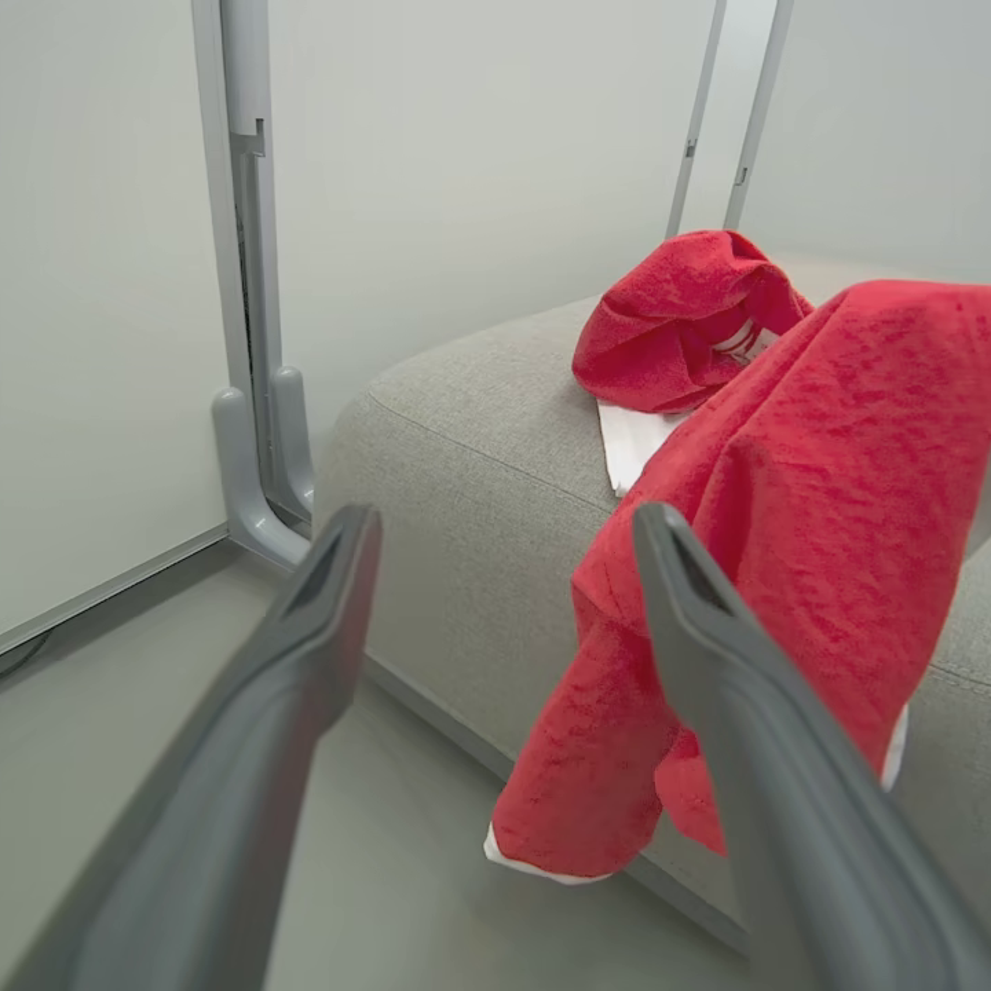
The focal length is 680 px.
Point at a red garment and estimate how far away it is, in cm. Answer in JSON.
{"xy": [655, 359], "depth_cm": 43.8}
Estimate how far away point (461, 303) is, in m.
1.001
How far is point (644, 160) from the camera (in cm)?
129.0
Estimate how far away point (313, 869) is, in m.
0.528
